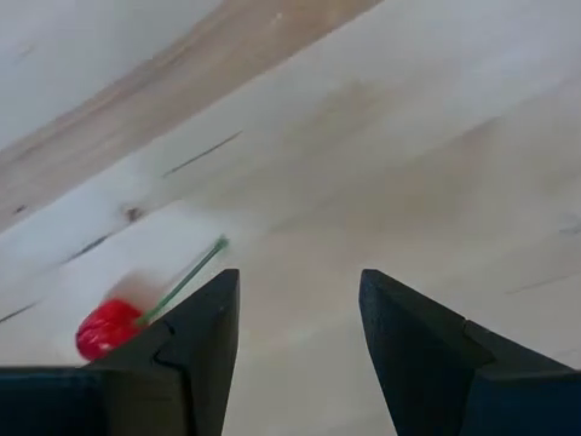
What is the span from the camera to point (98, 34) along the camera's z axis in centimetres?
11.0

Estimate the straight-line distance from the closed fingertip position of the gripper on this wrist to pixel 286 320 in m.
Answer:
0.038

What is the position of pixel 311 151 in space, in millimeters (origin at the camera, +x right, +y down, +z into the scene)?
(6, -21, 123)

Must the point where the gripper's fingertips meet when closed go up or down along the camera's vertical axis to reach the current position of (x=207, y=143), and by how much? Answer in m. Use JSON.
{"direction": "up", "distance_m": 0.043}

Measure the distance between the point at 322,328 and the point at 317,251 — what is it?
0.103 feet

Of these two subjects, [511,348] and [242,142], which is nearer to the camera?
[511,348]

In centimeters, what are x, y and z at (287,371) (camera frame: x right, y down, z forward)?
(-0.1, 5.9, 15.1)

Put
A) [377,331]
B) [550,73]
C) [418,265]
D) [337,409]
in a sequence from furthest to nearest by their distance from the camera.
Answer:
[337,409]
[418,265]
[550,73]
[377,331]

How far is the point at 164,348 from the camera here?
0.061 metres

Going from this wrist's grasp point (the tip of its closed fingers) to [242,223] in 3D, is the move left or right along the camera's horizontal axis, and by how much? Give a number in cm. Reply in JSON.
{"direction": "left", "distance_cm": 2.1}

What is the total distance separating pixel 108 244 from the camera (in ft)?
0.438

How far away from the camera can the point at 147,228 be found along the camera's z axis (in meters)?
0.131

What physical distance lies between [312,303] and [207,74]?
3.29 inches

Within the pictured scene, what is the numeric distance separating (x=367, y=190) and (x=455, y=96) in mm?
38

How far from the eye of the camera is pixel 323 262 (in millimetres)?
135

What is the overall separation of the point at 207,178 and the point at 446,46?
0.264ft

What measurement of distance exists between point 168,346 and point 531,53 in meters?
0.122

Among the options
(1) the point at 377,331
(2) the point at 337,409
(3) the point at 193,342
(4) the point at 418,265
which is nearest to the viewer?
(3) the point at 193,342

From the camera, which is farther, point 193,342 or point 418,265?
point 418,265

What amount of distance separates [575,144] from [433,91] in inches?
1.84

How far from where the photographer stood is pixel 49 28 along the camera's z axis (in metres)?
0.110

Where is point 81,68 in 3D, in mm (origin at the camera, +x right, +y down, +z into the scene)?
(-62, -45, 113)

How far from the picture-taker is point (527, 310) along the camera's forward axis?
14.3 centimetres

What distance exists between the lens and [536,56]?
0.114 meters

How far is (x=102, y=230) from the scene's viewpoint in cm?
13.2

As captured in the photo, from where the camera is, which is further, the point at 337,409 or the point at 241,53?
the point at 337,409

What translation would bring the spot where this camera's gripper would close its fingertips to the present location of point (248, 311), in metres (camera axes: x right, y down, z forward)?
(-0.020, 0.014, 0.032)
